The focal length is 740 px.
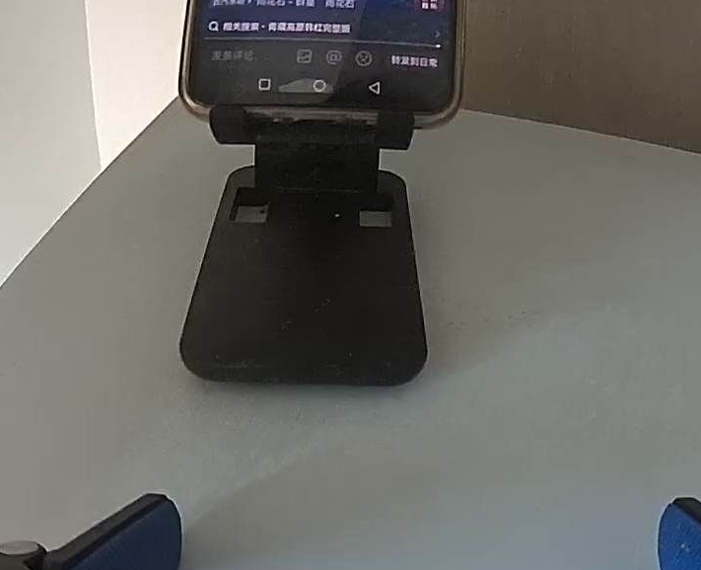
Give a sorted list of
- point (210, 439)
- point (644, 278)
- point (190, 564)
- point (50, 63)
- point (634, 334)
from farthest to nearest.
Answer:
1. point (50, 63)
2. point (644, 278)
3. point (634, 334)
4. point (210, 439)
5. point (190, 564)

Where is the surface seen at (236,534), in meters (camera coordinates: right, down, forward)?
(-0.026, 0.055, 0.157)

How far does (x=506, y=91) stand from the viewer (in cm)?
42.8

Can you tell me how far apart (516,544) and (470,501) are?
1.6 cm

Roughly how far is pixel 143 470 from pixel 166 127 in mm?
197

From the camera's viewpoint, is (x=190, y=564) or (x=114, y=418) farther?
(x=114, y=418)

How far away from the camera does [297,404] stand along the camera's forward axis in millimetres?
191

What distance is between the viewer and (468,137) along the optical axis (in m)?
0.328

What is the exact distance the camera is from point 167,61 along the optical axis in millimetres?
506

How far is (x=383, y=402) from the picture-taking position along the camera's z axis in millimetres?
193

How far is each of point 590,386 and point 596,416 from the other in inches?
0.48

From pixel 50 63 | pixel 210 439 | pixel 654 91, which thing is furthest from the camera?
pixel 50 63

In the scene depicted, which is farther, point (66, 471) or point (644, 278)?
point (644, 278)

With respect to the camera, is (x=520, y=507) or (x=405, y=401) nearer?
(x=520, y=507)

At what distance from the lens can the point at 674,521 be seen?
0.123m

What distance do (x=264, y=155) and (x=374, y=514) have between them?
0.461 ft

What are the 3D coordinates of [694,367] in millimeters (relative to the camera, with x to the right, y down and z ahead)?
(105, 25, 208)

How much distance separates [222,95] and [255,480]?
10.1 cm

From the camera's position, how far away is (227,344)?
7.65 inches

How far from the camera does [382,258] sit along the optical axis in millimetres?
235

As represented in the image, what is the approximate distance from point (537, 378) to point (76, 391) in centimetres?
12.9

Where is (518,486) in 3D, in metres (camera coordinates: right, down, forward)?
(0.040, 0.049, 0.171)

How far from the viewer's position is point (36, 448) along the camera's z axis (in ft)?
0.571
